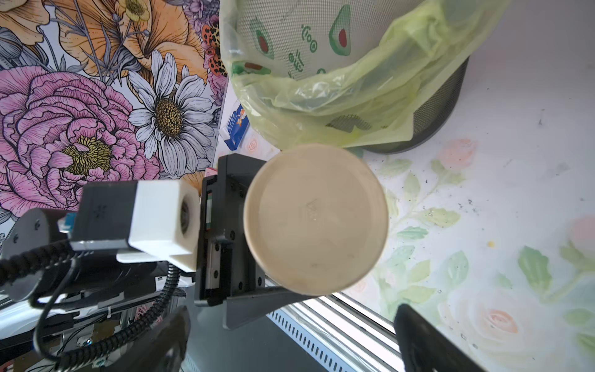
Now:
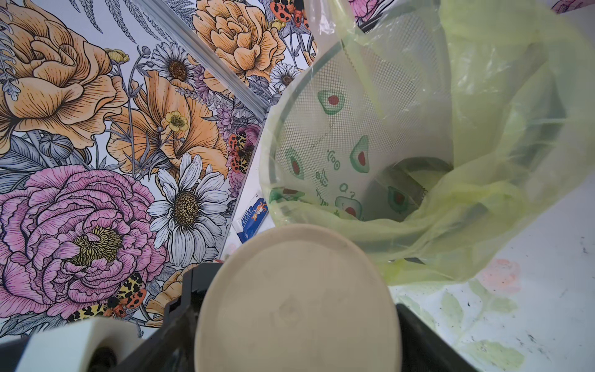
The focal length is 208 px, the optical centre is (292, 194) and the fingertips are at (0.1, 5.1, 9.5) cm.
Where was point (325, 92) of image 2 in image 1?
out of view
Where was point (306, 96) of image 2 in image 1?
out of view
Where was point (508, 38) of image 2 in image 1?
out of view
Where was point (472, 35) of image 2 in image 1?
out of view
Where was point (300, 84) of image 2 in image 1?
out of view
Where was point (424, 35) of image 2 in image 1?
out of view
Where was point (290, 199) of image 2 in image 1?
[252, 73]
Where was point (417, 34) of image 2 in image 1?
out of view
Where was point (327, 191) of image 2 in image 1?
[302, 76]
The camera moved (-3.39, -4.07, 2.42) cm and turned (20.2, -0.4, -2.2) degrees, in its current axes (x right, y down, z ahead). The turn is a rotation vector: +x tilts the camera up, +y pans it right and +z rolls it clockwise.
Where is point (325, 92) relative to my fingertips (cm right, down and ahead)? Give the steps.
In image 1: out of view, so can't triangulate
Depth ≈ 27.6 cm
Right of the camera ≈ 4.4 cm
Down from the camera ≈ -12.6 cm
Offset = (right, down, depth) - fingertips = (4.4, -12.6, 27.6) - (0.1, 5.1, 9.5) = (4.3, -17.7, 18.1) cm
If I closed now, would that point be between the fingertips? no
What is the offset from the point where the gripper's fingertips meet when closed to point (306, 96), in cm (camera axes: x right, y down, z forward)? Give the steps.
In image 1: out of view, so can't triangulate
Depth ≈ 26.8 cm
Right of the camera ≈ 1.8 cm
Down from the camera ≈ -11.7 cm
Offset = (right, down, depth) - fingertips = (1.8, -11.7, 26.8) - (0.1, 5.1, 9.5) = (1.7, -16.8, 17.3) cm
If I closed now, would that point be between the fingertips? no
